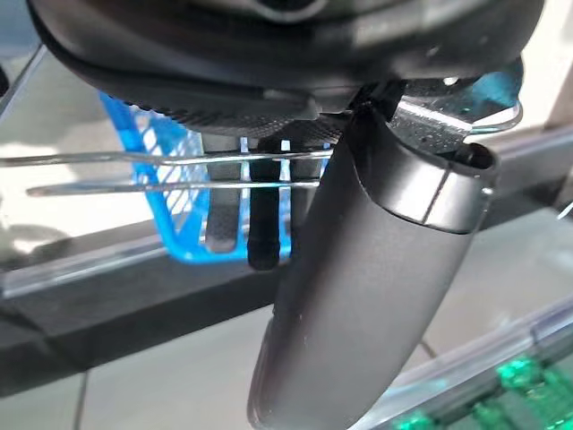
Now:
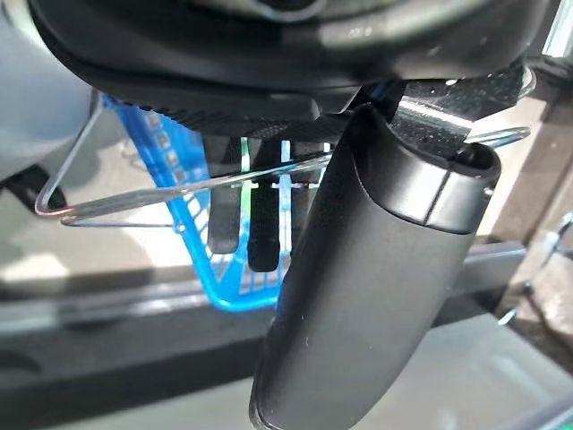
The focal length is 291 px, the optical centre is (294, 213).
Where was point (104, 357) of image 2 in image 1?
[172, 278]
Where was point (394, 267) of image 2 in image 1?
moved
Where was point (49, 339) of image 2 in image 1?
[124, 266]
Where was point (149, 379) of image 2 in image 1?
[214, 293]
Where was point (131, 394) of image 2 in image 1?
[202, 307]
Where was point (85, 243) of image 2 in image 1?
[130, 184]
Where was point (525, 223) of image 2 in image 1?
out of view
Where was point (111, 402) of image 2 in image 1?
[188, 314]
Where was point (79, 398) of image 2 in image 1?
[161, 313]
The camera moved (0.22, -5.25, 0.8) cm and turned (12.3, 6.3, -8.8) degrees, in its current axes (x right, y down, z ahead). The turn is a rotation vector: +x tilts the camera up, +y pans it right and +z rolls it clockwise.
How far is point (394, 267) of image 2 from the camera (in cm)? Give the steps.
In image 1: it moved, so can't triangulate
Depth by eye ≈ 6.2 cm
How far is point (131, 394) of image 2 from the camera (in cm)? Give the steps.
In image 1: (202, 307)
Lens distortion: small
With the camera's turn undone = (202, 307) rotated by (-12.3, -6.3, 8.8) degrees = (133, 368)
Parallax in y = 368 − 394 = -26 px
Pixels from centre = 368 − 213 = 155 px
Depth = (focal length × move down − pixels from centre × move ahead) ÷ parallax = (291 × (-5.25) − 155 × 0.8) ÷ (-26) = (-1527.75 − 124) ÷ (-26) = -1651.75 ÷ (-26) = 63.5 cm
